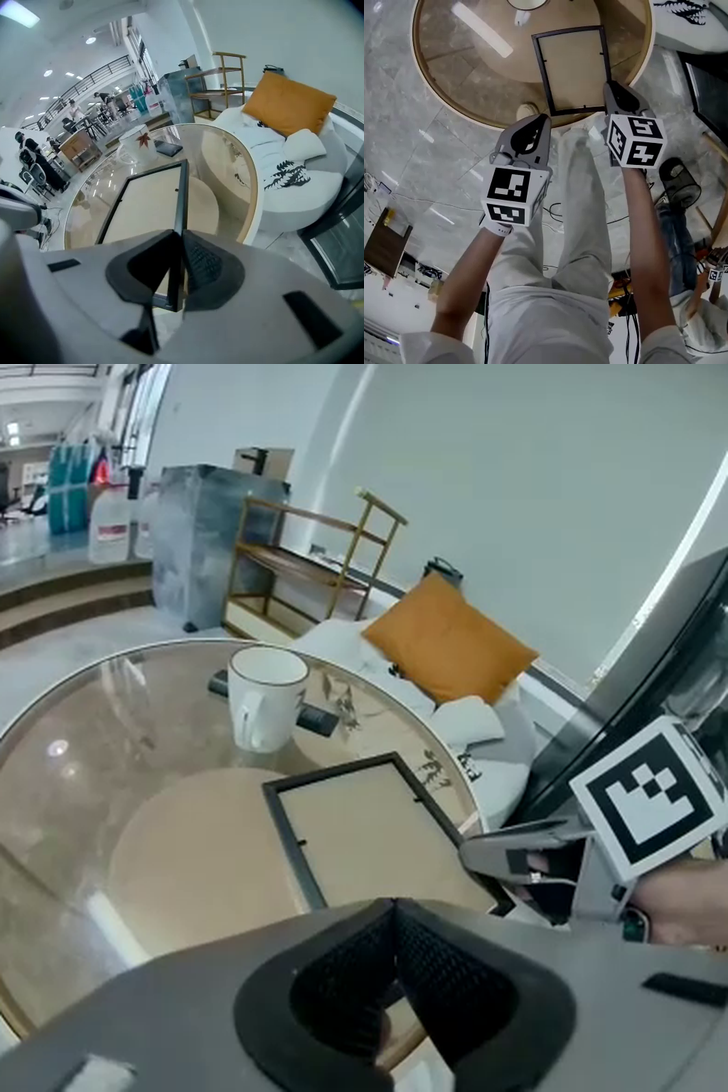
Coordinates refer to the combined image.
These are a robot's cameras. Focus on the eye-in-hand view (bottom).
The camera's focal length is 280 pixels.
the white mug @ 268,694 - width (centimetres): 6.6
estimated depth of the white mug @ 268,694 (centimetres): 23.0
